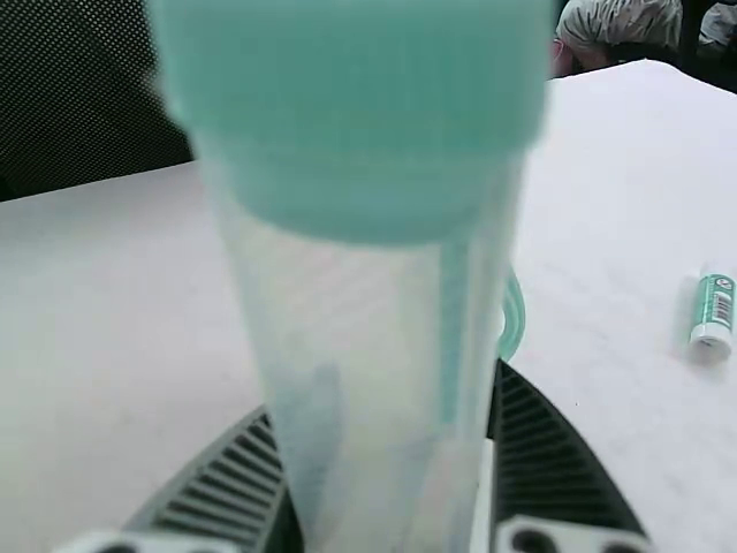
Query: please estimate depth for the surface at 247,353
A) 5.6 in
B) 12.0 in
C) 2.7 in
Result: B
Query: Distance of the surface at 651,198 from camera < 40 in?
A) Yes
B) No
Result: A
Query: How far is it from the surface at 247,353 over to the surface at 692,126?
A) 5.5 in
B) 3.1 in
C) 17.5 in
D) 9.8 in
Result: C
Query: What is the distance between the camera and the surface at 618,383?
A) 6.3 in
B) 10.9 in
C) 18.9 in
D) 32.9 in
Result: B
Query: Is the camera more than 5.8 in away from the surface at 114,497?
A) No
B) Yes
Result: B
